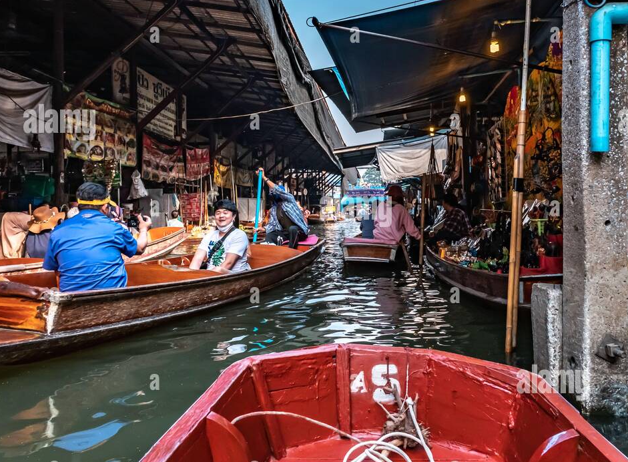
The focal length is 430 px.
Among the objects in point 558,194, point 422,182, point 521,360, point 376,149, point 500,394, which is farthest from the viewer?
point 376,149

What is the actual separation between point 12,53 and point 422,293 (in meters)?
9.79

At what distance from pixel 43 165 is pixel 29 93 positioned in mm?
2087

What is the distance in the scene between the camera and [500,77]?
28.8ft

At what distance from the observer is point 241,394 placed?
2416 mm

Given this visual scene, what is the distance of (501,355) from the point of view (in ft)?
15.0

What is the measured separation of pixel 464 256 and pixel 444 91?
139 inches

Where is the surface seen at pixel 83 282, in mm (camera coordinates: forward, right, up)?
(4902, -2449, -553)

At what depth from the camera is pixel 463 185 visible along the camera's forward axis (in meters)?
11.4

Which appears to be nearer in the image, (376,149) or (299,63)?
(299,63)

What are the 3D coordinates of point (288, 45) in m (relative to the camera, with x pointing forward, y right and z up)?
(10.20, -0.54, 4.27)

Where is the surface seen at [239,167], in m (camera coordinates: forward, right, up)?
(18.87, -3.06, 2.69)

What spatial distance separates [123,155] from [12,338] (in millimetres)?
7388

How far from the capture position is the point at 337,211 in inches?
2225

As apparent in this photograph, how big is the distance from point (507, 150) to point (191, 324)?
20.9 ft

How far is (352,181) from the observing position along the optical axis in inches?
1398

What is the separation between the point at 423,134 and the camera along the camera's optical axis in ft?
50.4

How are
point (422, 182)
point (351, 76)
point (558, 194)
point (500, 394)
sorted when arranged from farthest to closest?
point (422, 182)
point (351, 76)
point (558, 194)
point (500, 394)

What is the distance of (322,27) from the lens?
5.64 meters

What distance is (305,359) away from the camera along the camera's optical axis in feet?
8.98

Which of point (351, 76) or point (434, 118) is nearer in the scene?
point (351, 76)

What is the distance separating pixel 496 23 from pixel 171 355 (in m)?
6.08

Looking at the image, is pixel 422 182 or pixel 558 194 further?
pixel 422 182
